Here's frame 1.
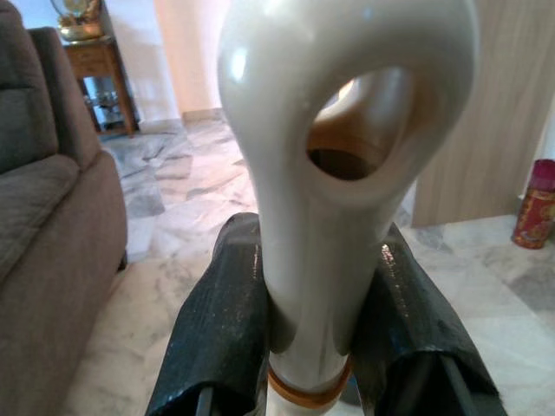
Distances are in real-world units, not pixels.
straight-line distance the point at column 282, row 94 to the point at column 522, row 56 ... 53.4in
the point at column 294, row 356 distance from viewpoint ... 3.0in
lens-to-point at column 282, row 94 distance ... 2.2in
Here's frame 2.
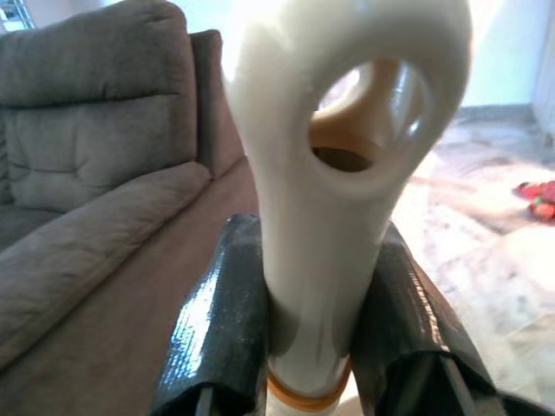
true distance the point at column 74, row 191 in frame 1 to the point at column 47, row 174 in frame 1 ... 3.1in
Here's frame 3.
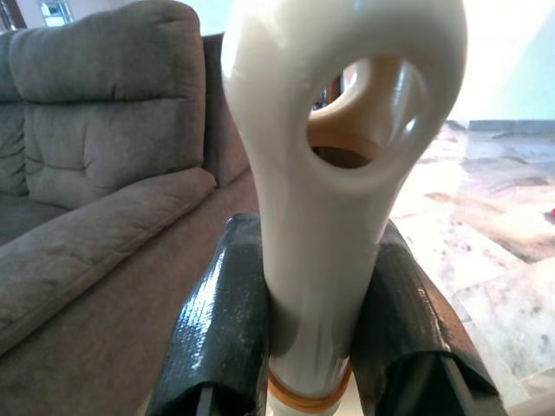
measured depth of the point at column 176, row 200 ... 32.0in
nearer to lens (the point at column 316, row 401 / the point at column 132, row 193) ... the point at column 316, row 401
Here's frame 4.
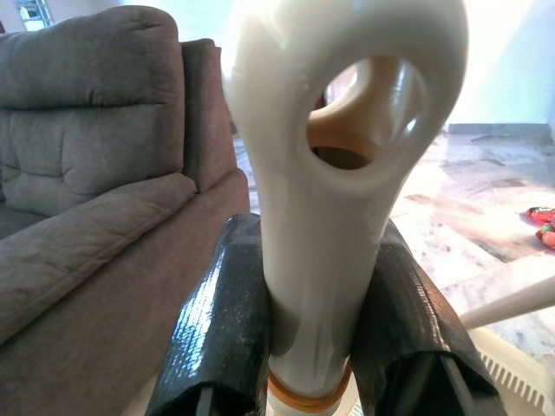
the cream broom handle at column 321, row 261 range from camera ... 2.3in
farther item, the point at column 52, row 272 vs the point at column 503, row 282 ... the point at column 503, row 282
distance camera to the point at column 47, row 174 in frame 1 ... 34.5in
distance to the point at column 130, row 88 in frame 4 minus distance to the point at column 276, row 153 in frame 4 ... 30.2in
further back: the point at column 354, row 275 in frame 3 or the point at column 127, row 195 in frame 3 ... the point at column 127, row 195 in frame 3
